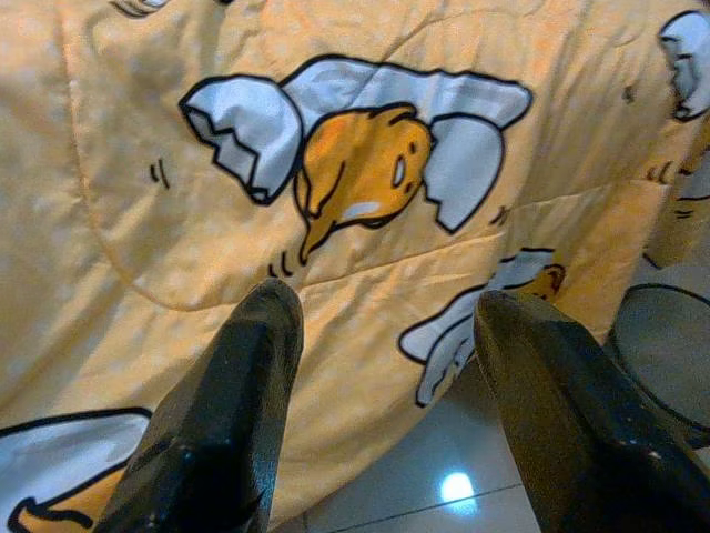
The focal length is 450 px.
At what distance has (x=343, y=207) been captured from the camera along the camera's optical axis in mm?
427

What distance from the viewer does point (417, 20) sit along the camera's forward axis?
0.42 meters

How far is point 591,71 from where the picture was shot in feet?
1.52

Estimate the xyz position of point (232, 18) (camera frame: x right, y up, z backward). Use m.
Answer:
(-0.106, 0.210, -0.385)

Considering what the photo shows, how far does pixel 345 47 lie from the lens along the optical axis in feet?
1.32

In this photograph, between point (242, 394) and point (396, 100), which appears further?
point (396, 100)

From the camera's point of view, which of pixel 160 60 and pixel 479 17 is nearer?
pixel 160 60

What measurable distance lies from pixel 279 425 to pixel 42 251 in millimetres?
307

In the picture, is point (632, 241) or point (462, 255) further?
point (632, 241)

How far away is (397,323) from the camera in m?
0.45

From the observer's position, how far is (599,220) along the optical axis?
0.59 m

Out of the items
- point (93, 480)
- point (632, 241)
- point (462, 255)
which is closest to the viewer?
point (93, 480)

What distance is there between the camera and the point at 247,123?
38.6 cm

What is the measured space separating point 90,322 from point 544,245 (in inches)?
20.75

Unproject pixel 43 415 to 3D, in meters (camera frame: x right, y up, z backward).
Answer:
(-0.215, -0.105, -0.311)

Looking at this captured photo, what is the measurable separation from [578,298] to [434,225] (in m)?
0.32

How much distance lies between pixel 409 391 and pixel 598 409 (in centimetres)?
43.2

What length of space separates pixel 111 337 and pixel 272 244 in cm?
14.7

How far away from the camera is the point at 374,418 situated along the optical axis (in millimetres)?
460

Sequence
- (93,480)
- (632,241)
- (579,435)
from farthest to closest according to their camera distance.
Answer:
(632,241), (93,480), (579,435)

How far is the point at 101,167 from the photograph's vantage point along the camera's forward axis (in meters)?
0.33

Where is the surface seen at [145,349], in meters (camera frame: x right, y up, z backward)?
(-0.165, -0.068, -0.355)

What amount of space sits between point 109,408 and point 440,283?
30.8 cm
